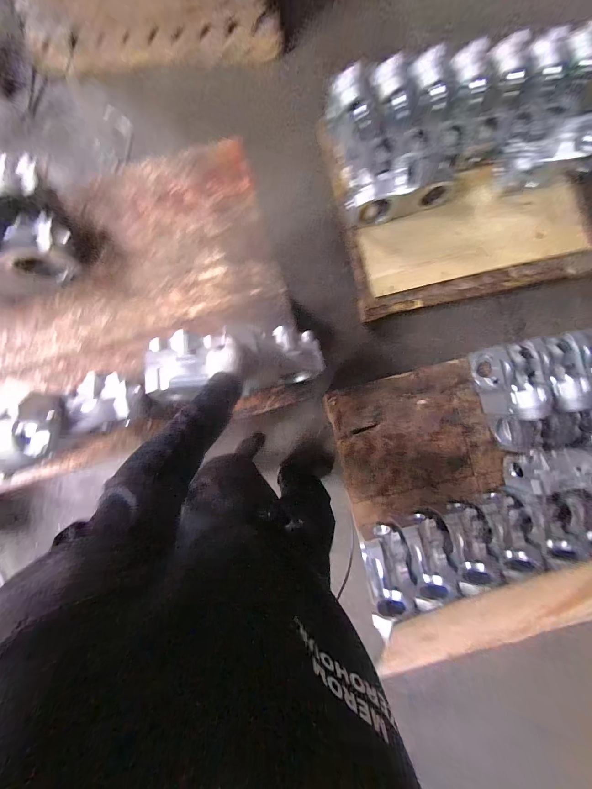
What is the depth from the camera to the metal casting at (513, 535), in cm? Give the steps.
Edge pixels: (494, 492), (526, 576)
Actual size across the line of sight ≈ 32.6 cm
Apparent size = √((526 - 494)² + (576 - 492)²) = 90 px
Focal length ≈ 280 px
Depth = focal length · actual size / apparent size = 280 · 32.6 / 90 = 101.4 cm
